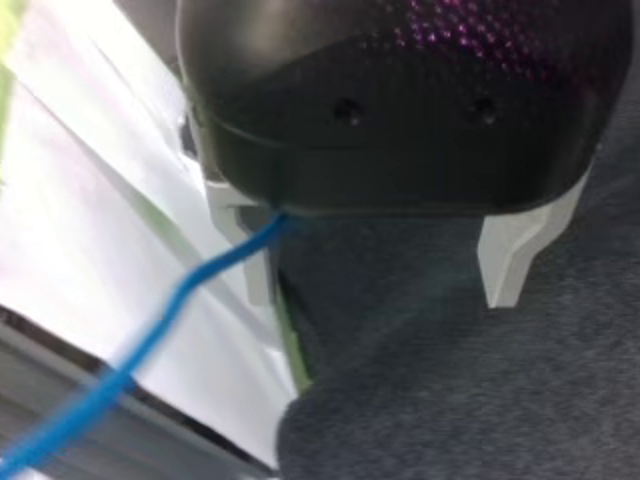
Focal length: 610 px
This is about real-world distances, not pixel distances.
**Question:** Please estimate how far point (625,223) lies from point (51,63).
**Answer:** 47.6 cm

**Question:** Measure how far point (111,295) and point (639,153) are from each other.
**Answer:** 43.8 cm

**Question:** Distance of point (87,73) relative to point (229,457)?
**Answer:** 37.9 cm

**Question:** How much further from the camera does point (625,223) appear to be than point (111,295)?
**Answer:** 8.7 cm

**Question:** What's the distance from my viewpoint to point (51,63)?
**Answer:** 50.6 cm

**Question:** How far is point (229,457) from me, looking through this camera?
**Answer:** 42.5 cm

